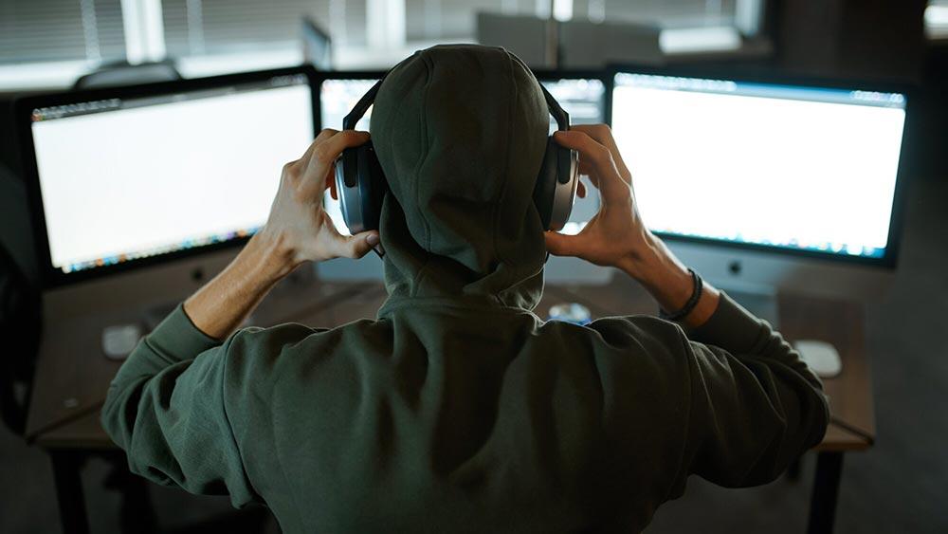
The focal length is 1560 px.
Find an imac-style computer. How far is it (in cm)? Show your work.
Pixel: (768, 179)
Endpoints: (611, 122), (899, 228)
Apparent size = √((899 − 611)² + (228 − 122)²) = 307 px
Physical size ≈ 62.0 cm
Depth = focal length × physical size ÷ apparent size = 1560 × 62.0 ÷ 307 = 315.0 cm
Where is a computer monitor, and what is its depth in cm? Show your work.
Pixel: (158, 167)
Endpoints: (33, 210), (312, 116)
Apparent size = √((312 − 33)² + (210 − 116)²) = 294 px
Physical size ≈ 59.0 cm
Depth = focal length × physical size ÷ apparent size = 1560 × 59.0 ÷ 294 = 313.1 cm
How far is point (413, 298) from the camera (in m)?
2.084
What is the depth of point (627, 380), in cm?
206.1
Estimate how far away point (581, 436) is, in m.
2.039
